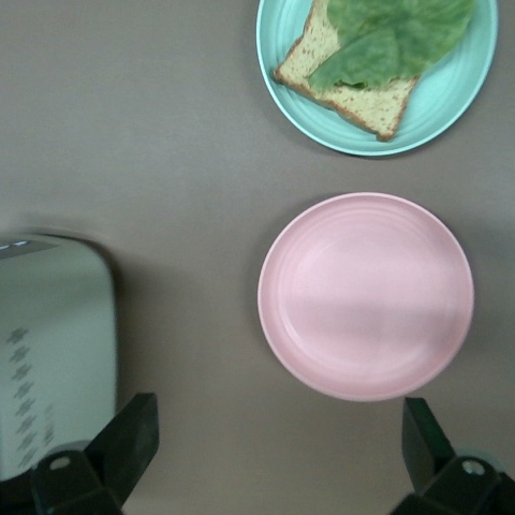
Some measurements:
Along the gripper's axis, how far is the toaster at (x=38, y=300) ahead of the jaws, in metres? 0.141 m
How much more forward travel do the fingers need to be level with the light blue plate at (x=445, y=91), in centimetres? 21.6 cm
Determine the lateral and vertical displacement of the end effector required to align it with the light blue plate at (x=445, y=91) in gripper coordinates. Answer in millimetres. right: 131 mm; up: 193 mm
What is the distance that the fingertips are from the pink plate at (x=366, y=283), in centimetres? 25.6 cm
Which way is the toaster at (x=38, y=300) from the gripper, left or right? left
